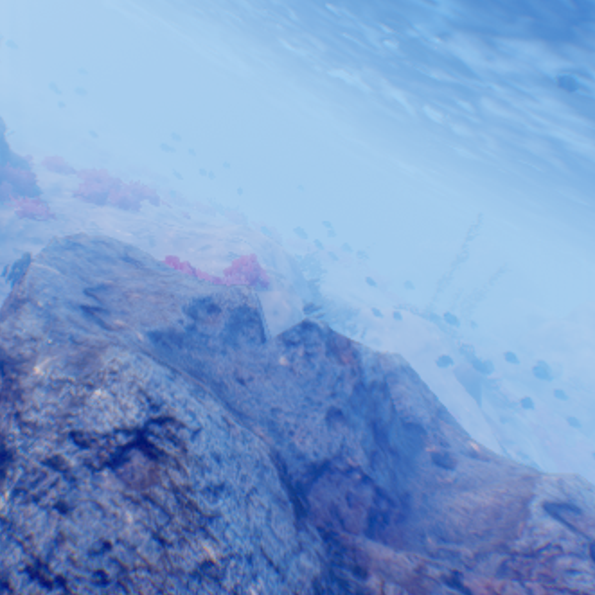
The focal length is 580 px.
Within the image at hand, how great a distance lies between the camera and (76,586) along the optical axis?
5.20m

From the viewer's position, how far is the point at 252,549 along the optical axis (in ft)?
18.2

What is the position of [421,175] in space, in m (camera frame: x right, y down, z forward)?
(12.93, -13.43, 62.71)

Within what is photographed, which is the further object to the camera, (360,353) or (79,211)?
(79,211)

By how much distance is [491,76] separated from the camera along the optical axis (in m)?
21.4

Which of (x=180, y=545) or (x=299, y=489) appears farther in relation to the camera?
(x=299, y=489)

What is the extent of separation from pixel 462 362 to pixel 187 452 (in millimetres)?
22436

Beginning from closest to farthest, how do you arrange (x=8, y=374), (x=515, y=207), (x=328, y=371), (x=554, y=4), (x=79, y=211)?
(x=8, y=374) → (x=328, y=371) → (x=554, y=4) → (x=79, y=211) → (x=515, y=207)

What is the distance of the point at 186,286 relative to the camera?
9553 millimetres

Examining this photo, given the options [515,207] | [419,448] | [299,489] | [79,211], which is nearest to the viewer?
[299,489]

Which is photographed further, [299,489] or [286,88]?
[286,88]

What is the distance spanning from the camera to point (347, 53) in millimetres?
28586

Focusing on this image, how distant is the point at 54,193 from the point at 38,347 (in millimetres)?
15782

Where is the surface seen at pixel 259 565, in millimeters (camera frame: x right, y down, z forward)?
(-385, 2358, 5501)

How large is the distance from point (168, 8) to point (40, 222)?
35.2 m

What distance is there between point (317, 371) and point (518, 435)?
20.6 meters

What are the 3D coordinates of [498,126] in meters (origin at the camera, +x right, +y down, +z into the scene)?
(9.27, -8.17, 27.66)

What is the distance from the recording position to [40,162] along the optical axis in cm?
2505

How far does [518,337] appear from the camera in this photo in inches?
1666

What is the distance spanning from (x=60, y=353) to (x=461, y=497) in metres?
5.97

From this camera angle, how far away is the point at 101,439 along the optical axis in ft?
18.9

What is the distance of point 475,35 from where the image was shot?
1831 cm

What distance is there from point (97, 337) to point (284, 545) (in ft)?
10.5
